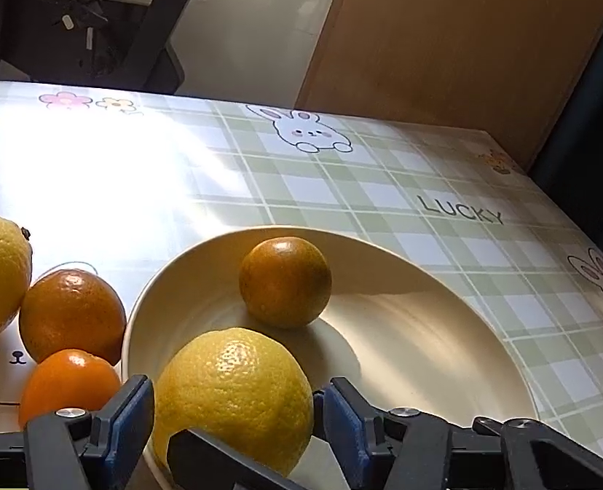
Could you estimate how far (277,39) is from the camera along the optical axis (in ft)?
4.163

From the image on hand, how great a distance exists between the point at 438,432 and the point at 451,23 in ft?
1.844

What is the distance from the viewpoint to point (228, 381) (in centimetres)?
16.2

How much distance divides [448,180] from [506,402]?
256 mm

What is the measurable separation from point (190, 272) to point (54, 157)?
0.137 metres

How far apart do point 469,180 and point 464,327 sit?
0.238 metres

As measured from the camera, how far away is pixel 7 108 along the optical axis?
33.0 cm

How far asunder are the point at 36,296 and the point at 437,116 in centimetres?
54.5

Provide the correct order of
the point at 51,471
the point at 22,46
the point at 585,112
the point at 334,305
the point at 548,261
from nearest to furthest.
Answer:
the point at 51,471 → the point at 334,305 → the point at 548,261 → the point at 585,112 → the point at 22,46

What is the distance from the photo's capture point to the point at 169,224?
29.1cm

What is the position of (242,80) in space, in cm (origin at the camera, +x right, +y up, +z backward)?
(-14.4, 41.6, -133.2)

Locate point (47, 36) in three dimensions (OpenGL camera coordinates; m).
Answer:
(-0.474, 0.405, -0.909)

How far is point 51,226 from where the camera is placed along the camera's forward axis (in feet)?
0.848

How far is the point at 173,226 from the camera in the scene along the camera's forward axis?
0.954 feet

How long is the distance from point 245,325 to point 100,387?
94 millimetres

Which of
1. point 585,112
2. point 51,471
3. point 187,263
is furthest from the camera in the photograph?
point 585,112

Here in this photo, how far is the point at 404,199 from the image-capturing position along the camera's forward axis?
40.6 cm

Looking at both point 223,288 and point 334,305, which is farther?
point 334,305

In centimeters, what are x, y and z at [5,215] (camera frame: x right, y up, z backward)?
(-15.1, 1.6, -25.1)

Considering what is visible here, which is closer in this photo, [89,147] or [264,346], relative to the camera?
[264,346]

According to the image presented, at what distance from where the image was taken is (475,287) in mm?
346

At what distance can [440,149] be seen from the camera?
0.519m

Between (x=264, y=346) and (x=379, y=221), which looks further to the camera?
(x=379, y=221)
